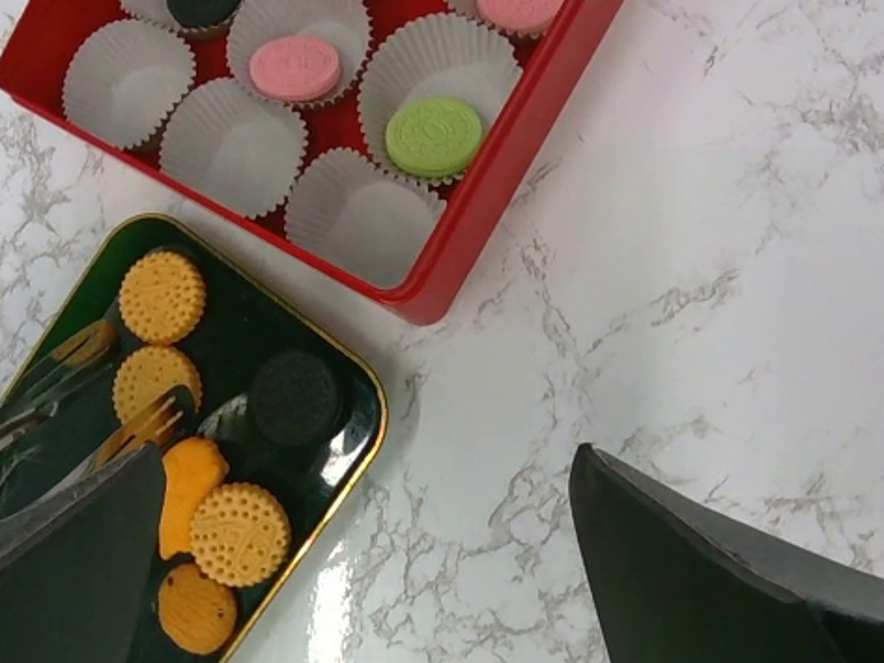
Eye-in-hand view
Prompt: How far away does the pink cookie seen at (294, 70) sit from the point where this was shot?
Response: 14.0 inches.

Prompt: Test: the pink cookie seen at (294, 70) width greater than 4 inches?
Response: No.

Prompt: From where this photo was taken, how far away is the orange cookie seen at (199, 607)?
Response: 13.7 inches.

